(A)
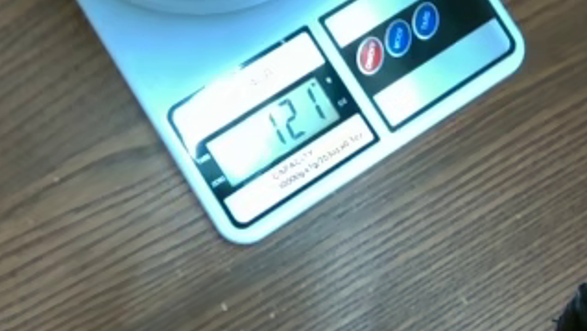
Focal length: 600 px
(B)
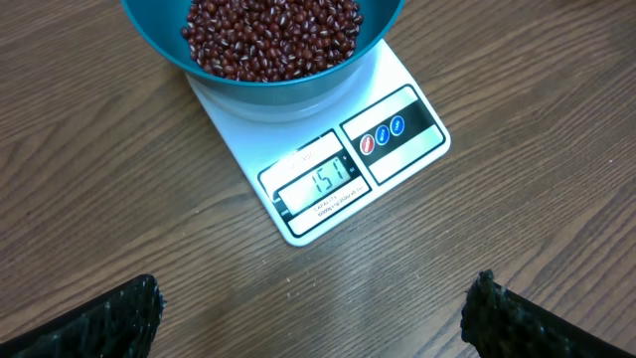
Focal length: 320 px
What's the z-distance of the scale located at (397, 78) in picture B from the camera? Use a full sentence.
The scale located at (397, 78) in picture B sits 25.6cm from the camera.
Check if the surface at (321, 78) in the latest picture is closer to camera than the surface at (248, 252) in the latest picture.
yes
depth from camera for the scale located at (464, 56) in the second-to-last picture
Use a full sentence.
Along the camera's viewing axis, the scale located at (464, 56) in the second-to-last picture is 24.9cm out.
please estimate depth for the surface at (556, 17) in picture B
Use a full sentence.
The camera sees the surface at (556, 17) in picture B at a depth of 30.0cm.
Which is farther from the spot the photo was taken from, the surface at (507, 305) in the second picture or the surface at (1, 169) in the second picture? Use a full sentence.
Between the surface at (507, 305) in the second picture and the surface at (1, 169) in the second picture, the greater distance from the camera belongs to the surface at (1, 169) in the second picture.
